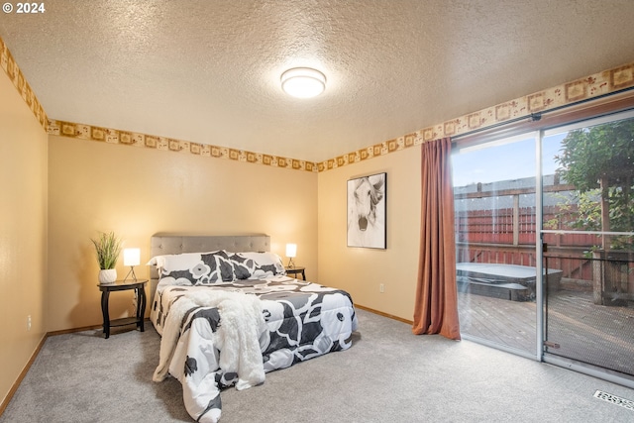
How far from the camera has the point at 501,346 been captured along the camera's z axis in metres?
3.16

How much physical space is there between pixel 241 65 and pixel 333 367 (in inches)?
102

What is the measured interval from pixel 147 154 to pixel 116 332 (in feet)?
7.24

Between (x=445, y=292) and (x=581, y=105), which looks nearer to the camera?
(x=581, y=105)

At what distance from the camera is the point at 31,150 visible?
283cm

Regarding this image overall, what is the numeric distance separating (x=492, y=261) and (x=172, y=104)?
3.67m

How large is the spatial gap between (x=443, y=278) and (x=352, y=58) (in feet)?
8.25

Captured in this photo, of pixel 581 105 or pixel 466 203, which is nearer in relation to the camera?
pixel 581 105

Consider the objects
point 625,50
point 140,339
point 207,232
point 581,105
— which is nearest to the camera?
point 625,50

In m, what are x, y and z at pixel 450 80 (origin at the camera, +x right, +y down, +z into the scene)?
(1.11, -1.09, 2.62)

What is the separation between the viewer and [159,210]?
4.19 m

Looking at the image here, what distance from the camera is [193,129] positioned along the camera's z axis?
3879 mm

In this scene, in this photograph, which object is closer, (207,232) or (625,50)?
(625,50)

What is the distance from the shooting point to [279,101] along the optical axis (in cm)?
305

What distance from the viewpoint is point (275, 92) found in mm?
2855

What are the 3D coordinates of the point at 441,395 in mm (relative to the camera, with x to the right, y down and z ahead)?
(896, 1328, 2258)

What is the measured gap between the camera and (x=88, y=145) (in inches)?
148

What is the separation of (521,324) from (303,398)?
95.8 inches

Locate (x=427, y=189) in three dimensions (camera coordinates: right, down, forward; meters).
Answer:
(1.31, -0.26, 3.71)

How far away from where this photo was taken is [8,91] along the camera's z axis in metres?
2.19

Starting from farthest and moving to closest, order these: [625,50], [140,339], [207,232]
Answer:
[207,232] → [140,339] → [625,50]

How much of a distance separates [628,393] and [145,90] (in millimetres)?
4538

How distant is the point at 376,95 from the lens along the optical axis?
9.56ft
